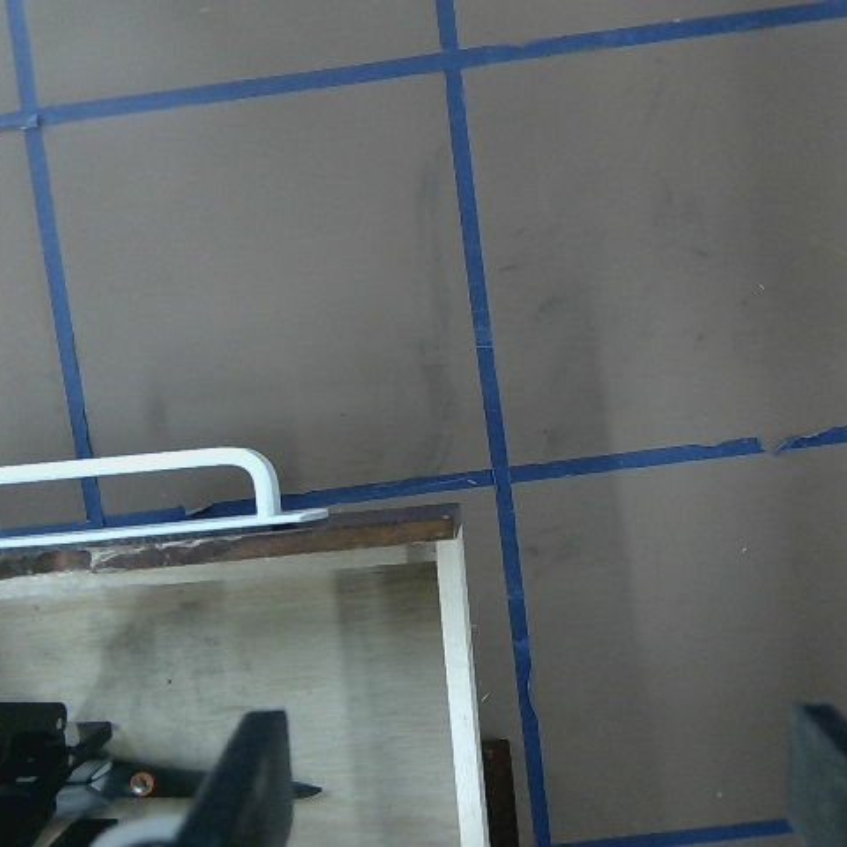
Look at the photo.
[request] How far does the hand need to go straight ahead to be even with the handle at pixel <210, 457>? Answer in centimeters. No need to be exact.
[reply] 18 centimeters
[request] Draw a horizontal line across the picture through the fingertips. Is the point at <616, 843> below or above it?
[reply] below
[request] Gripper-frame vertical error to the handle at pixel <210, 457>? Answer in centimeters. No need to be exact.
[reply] up by 3 centimeters
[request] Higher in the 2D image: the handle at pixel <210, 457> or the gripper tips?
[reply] the handle at pixel <210, 457>
